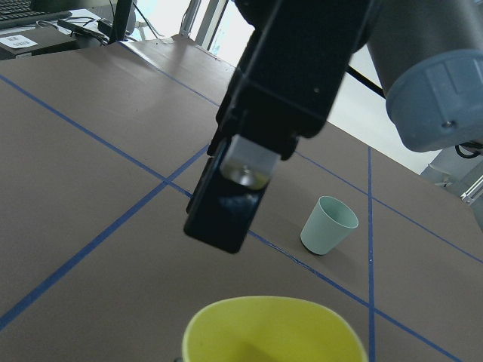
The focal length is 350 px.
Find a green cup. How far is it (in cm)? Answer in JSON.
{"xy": [333, 220], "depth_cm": 57.2}
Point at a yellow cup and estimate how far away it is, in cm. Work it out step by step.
Location: (244, 328)
Opposite edges: (186, 329), (352, 329)
Apparent size = 352 - 186 = 166 px
Physical size: about 7.9 cm
Depth = focal length * physical size / apparent size = 350 * 7.9 / 166 = 16.7 cm
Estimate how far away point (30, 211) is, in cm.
43.5
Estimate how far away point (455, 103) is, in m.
0.234
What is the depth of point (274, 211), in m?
0.673
